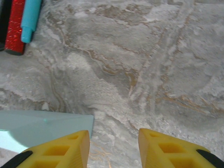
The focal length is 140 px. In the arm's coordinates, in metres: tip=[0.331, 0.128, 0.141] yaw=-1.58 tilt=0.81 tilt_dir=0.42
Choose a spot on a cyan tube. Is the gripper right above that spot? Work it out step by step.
Cyan tube: pixel (29, 15)
Going straight down, the gripper lands at: (147, 128)
Gap right in the image ≈ -0.267 m
Gap up in the image ≈ 0.275 m
Image right, in the arm's axes = (cos(yaw), sin(yaw)) = (cos(-1.58), sin(-1.58)) = (-0.009, -1.000)
Image up, in the arm's axes = (-sin(yaw), cos(yaw)) = (1.000, -0.009)
Move = gap right · image right + gap up · image up = -0.267 · (-0.009, -1.000) + 0.275 · (1.000, -0.009) = (0.277, 0.265) m
Goal = tip + move = (0.331, 0.128) + (0.277, 0.265) = (0.608, 0.393) m
Distance to move = √(0.277² + 0.265²) = 0.383 m
Lined up (within 0.02 m)? 0.383 ≥ 0.02, so no
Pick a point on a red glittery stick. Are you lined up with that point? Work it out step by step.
Red glittery stick: pixel (16, 28)
Going straight down, the gripper lands at: (147, 128)
Gap right in the image ≈ -0.306 m
Gap up in the image ≈ 0.247 m
Image right, in the arm's axes = (cos(yaw), sin(yaw)) = (cos(-1.58), sin(-1.58)) = (-0.009, -1.000)
Image up, in the arm's axes = (-sin(yaw), cos(yaw)) = (1.000, -0.009)
Move = gap right · image right + gap up · image up = -0.306 · (-0.009, -1.000) + 0.247 · (1.000, -0.009) = (0.250, 0.304) m
Goal = tip + move = (0.331, 0.128) + (0.250, 0.304) = (0.581, 0.432) m
Distance to move = √(0.250² + 0.304²) = 0.394 m
Lined up (within 0.02 m)? 0.394 ≥ 0.02, so no
